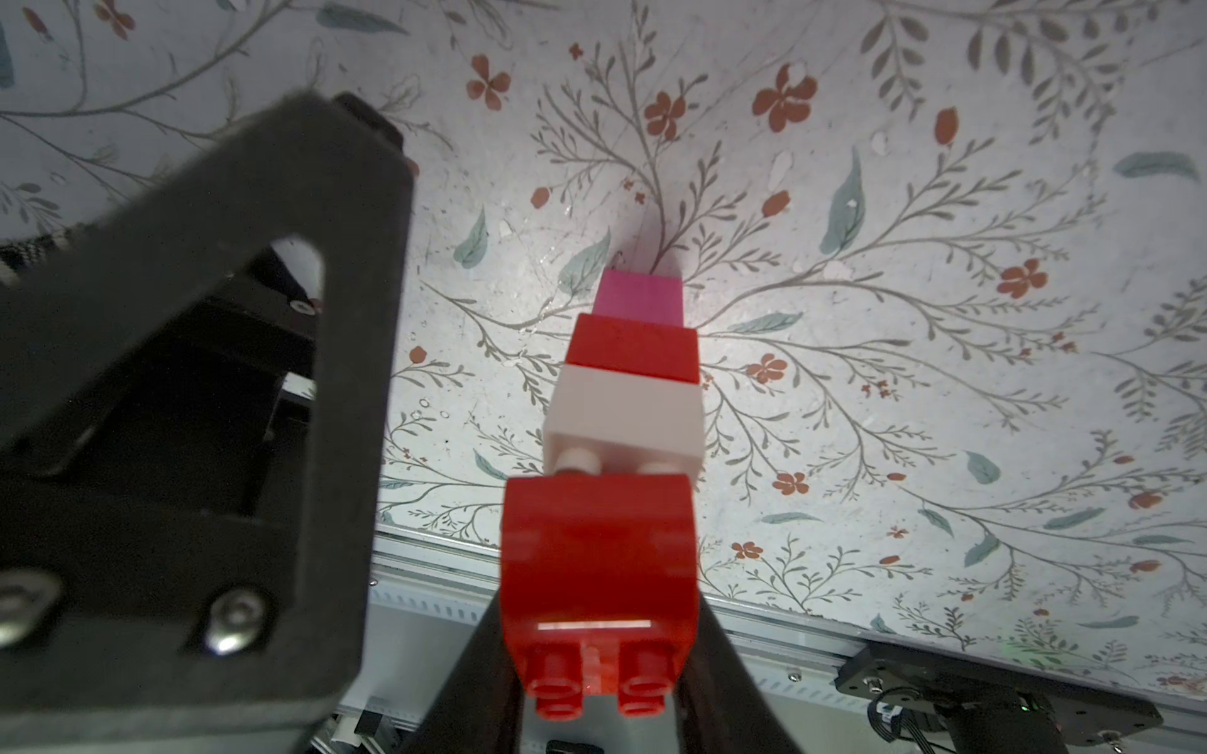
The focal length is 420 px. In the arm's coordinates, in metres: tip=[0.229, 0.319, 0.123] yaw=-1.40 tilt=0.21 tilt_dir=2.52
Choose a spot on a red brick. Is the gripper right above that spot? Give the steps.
Red brick: at (599, 554)
Spot straight below the gripper: (601, 609)
Offset right in the image ≈ 0.001 m
Offset up in the image ≈ 0.032 m
Image right, in the arm's axes = (cos(yaw), sin(yaw)) = (cos(-1.40), sin(-1.40)) = (0.170, -0.985)
Image up, in the arm's axes = (-sin(yaw), cos(yaw)) = (0.985, 0.170)
Move = offset right · image right + offset up · image up = 0.001 · (0.170, -0.985) + 0.032 · (0.985, 0.170) = (0.032, 0.004) m
New position = tip + move = (0.229, 0.319) + (0.032, 0.004) = (0.261, 0.323) m
Distance to move = √(0.032² + 0.004²) = 0.032 m
Lined up (within 0.02 m)? 0.032 ≥ 0.02, so no
